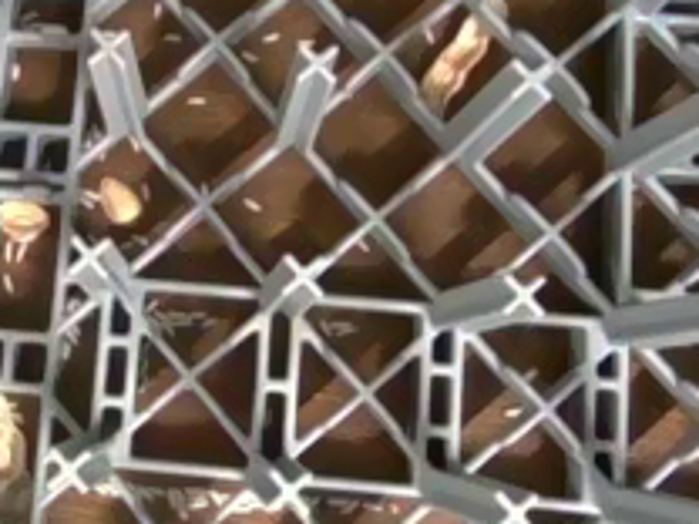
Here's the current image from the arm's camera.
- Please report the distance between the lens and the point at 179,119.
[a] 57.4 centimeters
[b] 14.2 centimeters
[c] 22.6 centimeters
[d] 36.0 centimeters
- [d] 36.0 centimeters
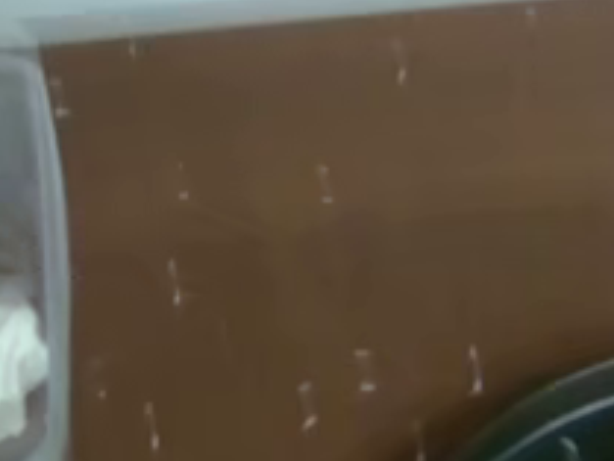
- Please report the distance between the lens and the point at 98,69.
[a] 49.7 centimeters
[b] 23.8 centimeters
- [a] 49.7 centimeters
